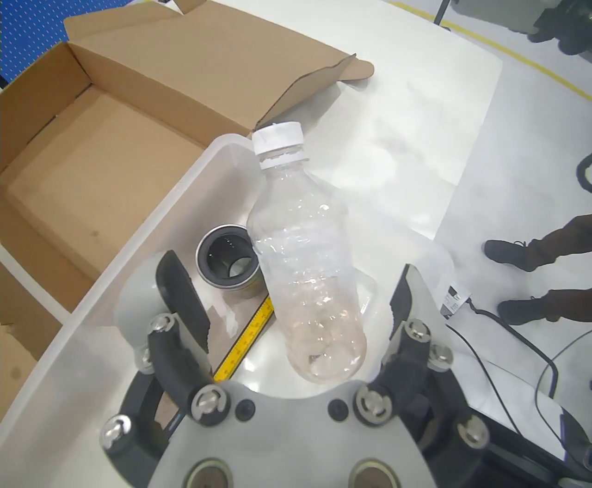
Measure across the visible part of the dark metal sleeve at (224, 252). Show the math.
Real size ≈ 5.2 cm
Endpoints: (218, 226), (234, 290)
Size in the image = √((234 − 218)² + (290 − 226)²) = 66 px
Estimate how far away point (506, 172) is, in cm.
112.7
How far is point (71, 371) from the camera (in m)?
0.128
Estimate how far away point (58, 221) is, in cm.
24.6
